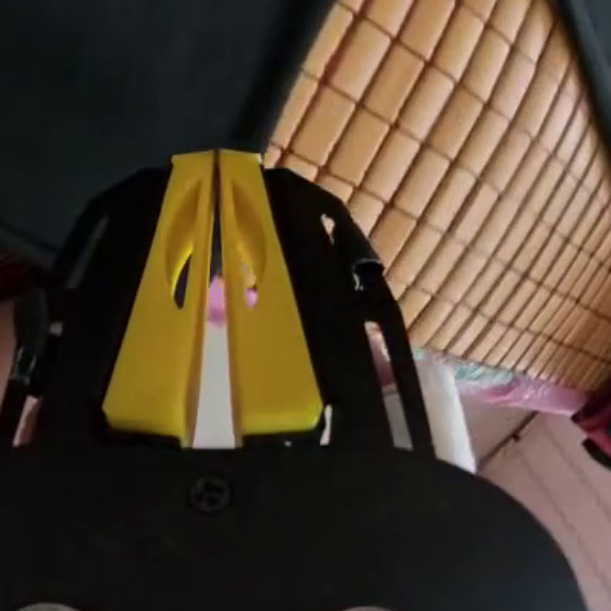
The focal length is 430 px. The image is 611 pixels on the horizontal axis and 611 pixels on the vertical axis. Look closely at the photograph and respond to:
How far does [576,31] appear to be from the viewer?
0.21 metres

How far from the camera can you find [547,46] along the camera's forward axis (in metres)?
0.22

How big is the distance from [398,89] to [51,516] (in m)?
0.23

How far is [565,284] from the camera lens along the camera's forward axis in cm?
34.8

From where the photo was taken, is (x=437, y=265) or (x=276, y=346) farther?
(x=437, y=265)

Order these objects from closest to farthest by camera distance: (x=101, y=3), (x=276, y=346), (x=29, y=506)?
1. (x=29, y=506)
2. (x=276, y=346)
3. (x=101, y=3)

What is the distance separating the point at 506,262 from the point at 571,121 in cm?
10.9

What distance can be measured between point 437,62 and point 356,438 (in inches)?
8.35

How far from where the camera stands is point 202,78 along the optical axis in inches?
6.77

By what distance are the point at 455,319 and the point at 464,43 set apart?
0.19m

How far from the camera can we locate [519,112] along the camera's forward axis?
237mm

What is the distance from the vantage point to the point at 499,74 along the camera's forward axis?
0.22m

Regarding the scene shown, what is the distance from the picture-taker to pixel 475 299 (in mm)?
317

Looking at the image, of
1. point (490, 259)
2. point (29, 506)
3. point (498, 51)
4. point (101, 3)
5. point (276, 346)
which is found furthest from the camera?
point (490, 259)

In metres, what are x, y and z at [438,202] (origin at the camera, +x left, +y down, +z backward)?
(-0.083, -0.058, -0.255)

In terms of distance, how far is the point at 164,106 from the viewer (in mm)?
174

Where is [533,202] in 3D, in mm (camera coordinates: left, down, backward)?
(-164, -60, -282)

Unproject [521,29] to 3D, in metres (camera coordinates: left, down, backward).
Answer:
(-0.140, -0.149, -0.208)

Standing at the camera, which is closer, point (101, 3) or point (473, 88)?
point (101, 3)

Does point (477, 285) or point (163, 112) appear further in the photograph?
point (477, 285)

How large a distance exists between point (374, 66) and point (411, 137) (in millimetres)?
47

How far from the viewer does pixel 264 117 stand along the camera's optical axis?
0.622ft

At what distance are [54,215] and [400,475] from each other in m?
0.20
